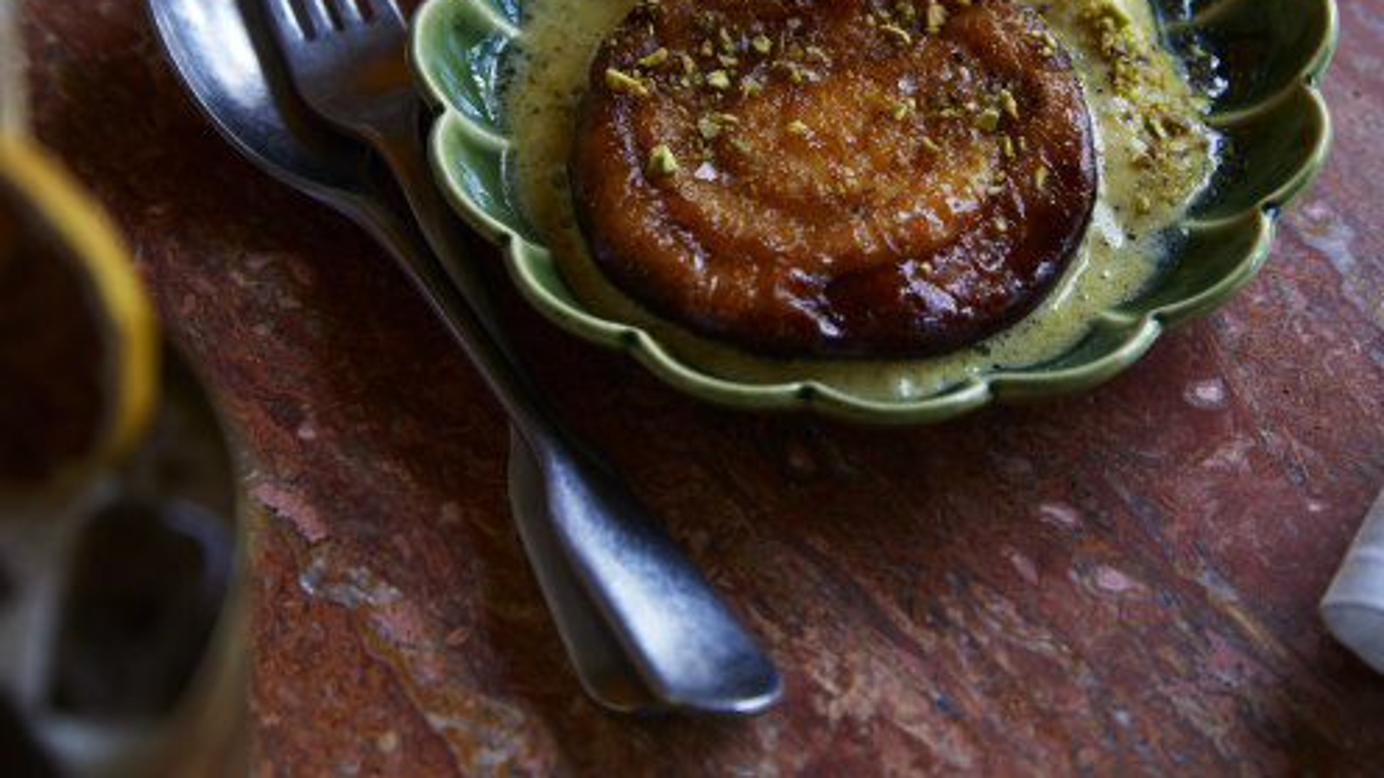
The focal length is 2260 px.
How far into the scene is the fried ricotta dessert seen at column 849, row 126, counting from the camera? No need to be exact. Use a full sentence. Measured from the camera, the fried ricotta dessert seen at column 849, row 126 is 413 mm away.
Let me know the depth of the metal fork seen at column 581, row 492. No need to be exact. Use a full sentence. Measured from the camera, the metal fork seen at column 581, row 492 is 375 mm away.
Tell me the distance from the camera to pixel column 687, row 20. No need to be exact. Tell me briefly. The depth of pixel column 687, row 20 is 429 mm.
